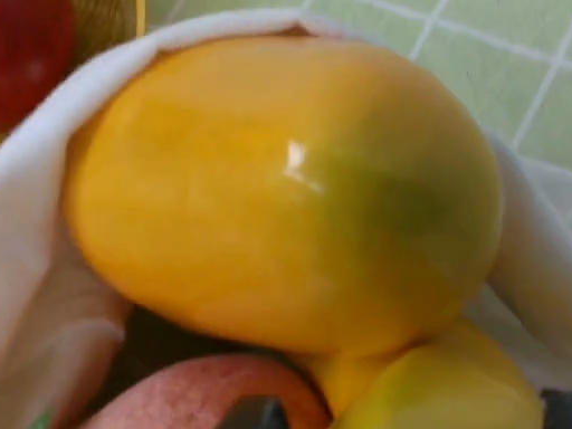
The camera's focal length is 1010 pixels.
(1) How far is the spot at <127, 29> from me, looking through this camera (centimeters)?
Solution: Looks like 33.8 centimeters.
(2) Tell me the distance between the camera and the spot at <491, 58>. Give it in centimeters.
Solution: Depth: 33.3 centimeters.
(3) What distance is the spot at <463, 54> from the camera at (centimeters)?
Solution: 33.5 centimeters.
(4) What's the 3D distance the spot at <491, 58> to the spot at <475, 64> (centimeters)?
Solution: Close to 0.6 centimeters.
